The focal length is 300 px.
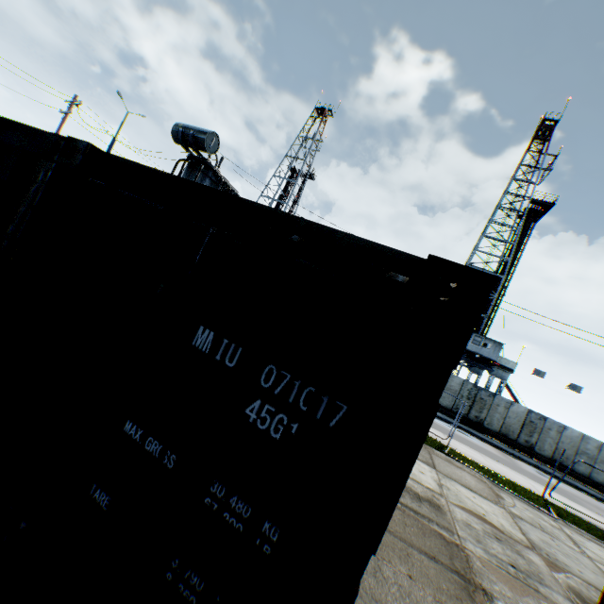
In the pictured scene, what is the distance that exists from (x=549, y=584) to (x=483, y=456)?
35.8 ft

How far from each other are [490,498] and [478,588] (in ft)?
18.3

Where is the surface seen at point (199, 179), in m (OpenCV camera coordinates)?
(-4.08, -4.87, 12.03)

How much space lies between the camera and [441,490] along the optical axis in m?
7.81

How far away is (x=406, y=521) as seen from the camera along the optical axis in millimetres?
5469

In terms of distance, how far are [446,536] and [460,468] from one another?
243 inches

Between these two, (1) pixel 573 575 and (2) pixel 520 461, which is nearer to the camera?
(1) pixel 573 575

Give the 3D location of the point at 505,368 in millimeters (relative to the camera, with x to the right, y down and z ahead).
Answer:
(19572, 6403, 29062)

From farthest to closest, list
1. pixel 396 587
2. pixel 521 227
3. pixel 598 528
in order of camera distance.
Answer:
pixel 521 227 → pixel 598 528 → pixel 396 587

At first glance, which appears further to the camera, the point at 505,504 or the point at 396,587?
the point at 505,504

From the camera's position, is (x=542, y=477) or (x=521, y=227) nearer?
(x=542, y=477)

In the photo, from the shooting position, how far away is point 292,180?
4875 centimetres

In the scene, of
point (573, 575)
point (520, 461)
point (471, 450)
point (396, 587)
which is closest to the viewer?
point (396, 587)

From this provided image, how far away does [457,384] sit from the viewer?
1015 inches

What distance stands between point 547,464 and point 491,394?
598cm

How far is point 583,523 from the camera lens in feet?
35.6

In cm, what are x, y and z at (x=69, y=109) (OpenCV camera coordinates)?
(-1600, -1321, 2077)

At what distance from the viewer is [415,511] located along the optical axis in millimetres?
5992

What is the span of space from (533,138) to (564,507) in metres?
40.3

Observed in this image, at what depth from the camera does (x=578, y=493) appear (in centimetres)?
1883

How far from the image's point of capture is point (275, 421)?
1.30 metres

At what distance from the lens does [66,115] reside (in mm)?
20750

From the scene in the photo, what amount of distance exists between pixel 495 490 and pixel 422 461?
310 cm
